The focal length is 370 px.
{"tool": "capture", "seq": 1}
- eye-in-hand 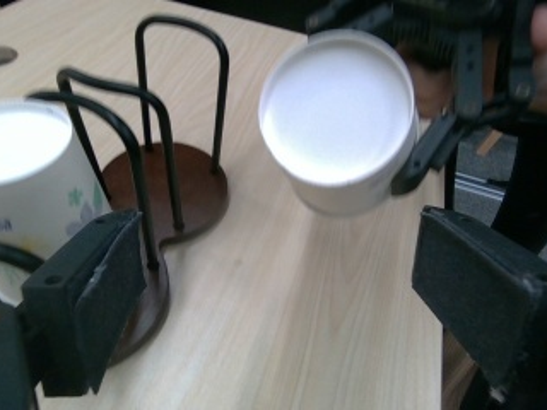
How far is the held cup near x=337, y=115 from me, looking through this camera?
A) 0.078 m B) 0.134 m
B) 0.134 m
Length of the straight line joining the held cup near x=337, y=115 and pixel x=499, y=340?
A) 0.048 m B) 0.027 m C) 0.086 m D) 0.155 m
C) 0.086 m
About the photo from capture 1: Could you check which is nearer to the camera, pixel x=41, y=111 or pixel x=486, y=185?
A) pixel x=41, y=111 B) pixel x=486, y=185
A) pixel x=41, y=111
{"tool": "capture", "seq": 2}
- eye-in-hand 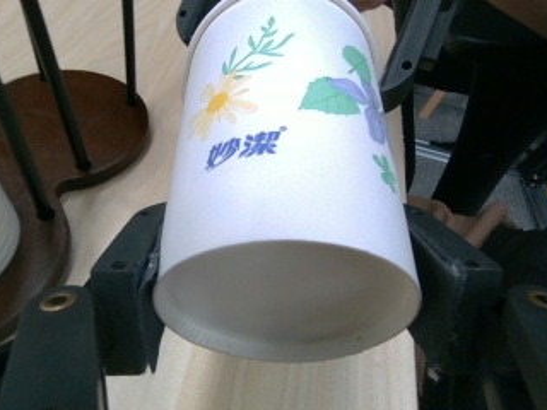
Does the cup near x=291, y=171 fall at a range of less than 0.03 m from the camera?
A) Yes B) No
B) No
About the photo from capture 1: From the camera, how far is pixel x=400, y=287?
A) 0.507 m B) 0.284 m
B) 0.284 m
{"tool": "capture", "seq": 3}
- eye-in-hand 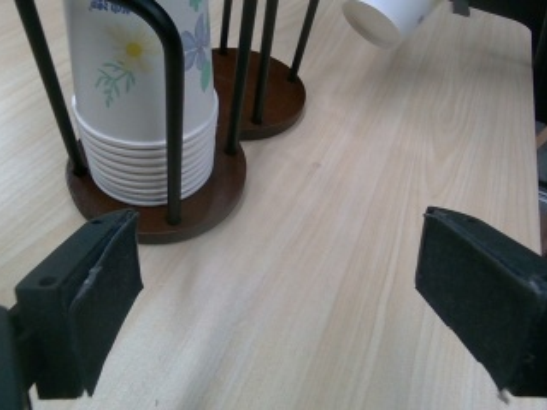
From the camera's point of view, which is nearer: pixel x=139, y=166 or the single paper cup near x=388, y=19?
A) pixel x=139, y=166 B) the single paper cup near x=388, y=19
A) pixel x=139, y=166
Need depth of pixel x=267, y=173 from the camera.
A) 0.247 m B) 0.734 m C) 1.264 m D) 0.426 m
A) 0.247 m
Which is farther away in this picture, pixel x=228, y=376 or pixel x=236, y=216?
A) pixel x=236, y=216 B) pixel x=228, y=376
A) pixel x=236, y=216
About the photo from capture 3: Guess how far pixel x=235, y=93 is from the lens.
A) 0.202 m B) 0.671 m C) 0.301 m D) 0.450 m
A) 0.202 m
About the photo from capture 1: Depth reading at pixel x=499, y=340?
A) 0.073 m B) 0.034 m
A) 0.073 m
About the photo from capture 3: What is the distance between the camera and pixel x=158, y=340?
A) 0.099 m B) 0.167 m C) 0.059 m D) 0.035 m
B) 0.167 m
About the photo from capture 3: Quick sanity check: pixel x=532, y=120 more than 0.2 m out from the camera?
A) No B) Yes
B) Yes
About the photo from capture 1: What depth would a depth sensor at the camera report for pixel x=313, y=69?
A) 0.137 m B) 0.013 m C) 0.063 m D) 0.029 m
A) 0.137 m
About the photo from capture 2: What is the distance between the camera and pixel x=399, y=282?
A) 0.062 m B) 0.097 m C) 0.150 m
A) 0.062 m
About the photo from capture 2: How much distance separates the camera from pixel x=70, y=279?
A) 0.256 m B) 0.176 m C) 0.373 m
B) 0.176 m
